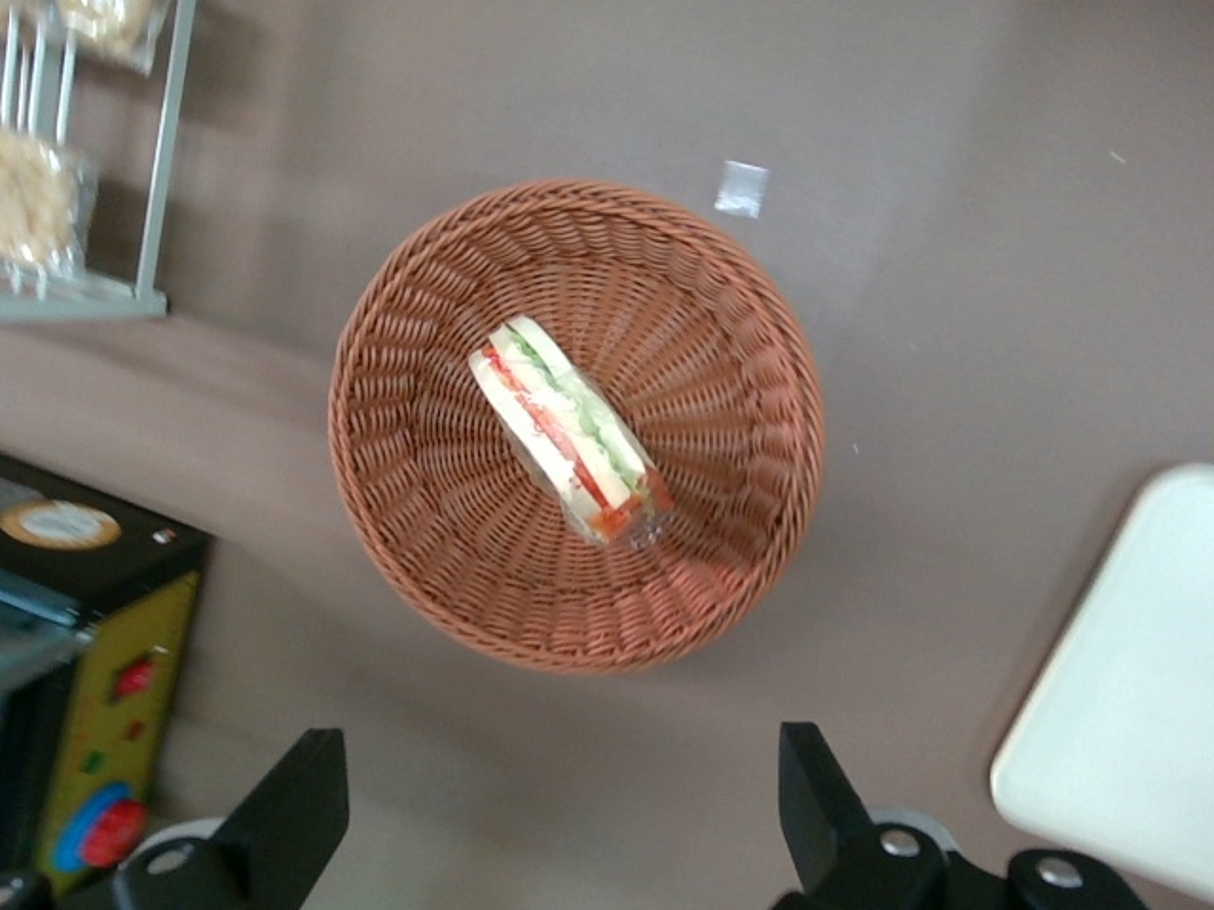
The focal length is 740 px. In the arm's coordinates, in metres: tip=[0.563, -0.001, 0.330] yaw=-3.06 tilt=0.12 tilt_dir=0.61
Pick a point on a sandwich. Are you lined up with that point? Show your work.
Sandwich: at (609, 488)
Where the gripper would land: (628, 475)
Error right in the picture ~ -0.009 m
Error up in the picture ~ -0.005 m
Picture right, in the arm's axes = (cos(yaw), sin(yaw)) = (cos(-3.06), sin(-3.06)) = (-0.997, -0.082)
Picture up, in the arm's axes = (-sin(yaw), cos(yaw)) = (0.082, -0.997)
Move = error right * picture right + error up * picture up = -0.009 * (-0.997, -0.082) + (-0.005) * (0.082, -0.997) = (0.009, 0.006) m
New position = tip + move = (0.563, -0.001) + (0.009, 0.006) = (0.572, 0.005) m
Length of the move = sqrt(0.009**2 + 0.006**2) = 0.011 m
Lined up (within 0.02 m)? 0.011 < 0.02, so yes
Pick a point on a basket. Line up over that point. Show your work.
Basket: at (647, 294)
Where the gripper would land: (628, 475)
Error right in the picture ~ 0.004 m
Error up in the picture ~ 0.089 m
Picture right, in the arm's axes = (cos(yaw), sin(yaw)) = (cos(-3.06), sin(-3.06)) = (-0.997, -0.082)
Picture up, in the arm's axes = (-sin(yaw), cos(yaw)) = (0.082, -0.997)
Move = error right * picture right + error up * picture up = 0.004 * (-0.997, -0.082) + 0.089 * (0.082, -0.997) = (0.003, -0.089) m
New position = tip + move = (0.563, -0.001) + (0.003, -0.089) = (0.566, -0.090) m
Length of the move = sqrt(0.003**2 + (-0.089)**2) = 0.089 m
Lined up already (within 0.02 m)? 0.089 >= 0.02, so no
